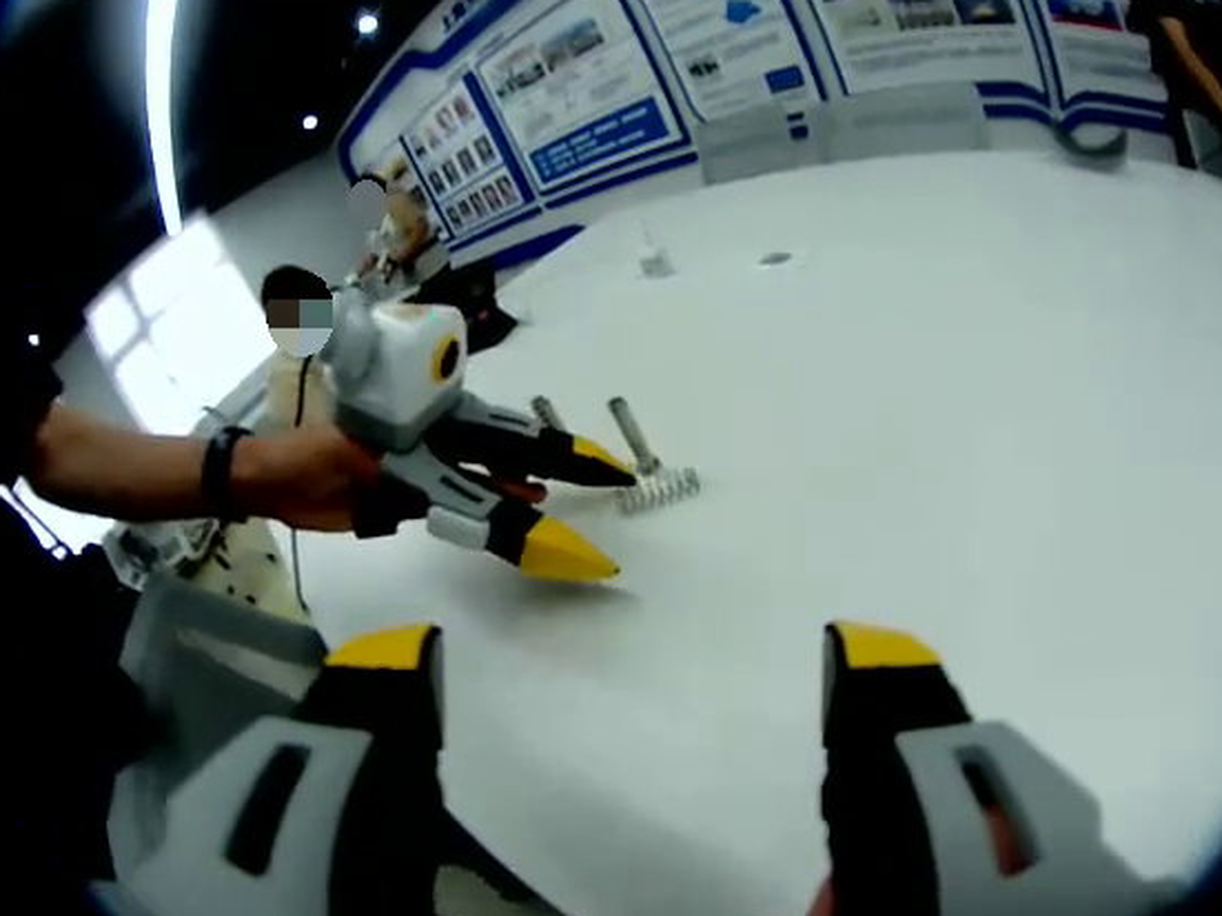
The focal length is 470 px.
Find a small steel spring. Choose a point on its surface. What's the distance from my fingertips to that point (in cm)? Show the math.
Where the fingertips would meet: pixel (648, 625), depth ≈ 12.5 cm
Small steel spring: pixel (664, 489), depth ≈ 29.2 cm
Ahead = object depth − fingertip depth = 29.2 − 12.5 = 16.7 cm
Right of the fingertips ≈ 1.5 cm
Down from the fingertips ≈ -1.3 cm
Straight-line distance = √(ahead² + right² + down²) = √(16.7² + 1.5² + (-1.3)²) = 16.8 cm
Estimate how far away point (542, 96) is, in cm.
225.7
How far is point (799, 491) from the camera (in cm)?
24.7
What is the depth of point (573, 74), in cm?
207.6
